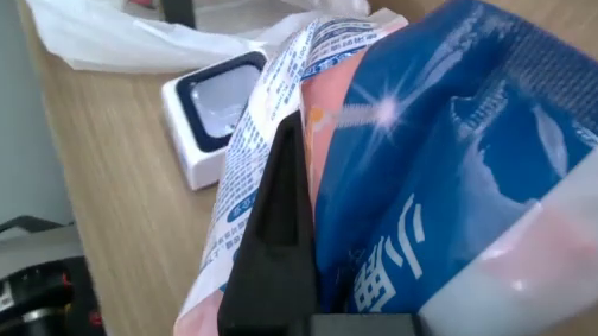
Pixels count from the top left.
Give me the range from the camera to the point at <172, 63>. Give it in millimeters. The estimated depth of the point at <172, 63> from the camera is 390 mm.
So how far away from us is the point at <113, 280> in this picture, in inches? The point at <113, 280> is at a depth of 12 in.
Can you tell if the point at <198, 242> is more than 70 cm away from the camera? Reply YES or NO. NO
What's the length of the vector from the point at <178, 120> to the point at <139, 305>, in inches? The point at <139, 305> lies at a distance from the point at <178, 120> of about 6 in.
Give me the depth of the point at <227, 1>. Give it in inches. The camera is separated from the point at <227, 1> by 19 in.
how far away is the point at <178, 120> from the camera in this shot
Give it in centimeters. Along the camera's viewing axis, the point at <178, 120> is 32 cm out.
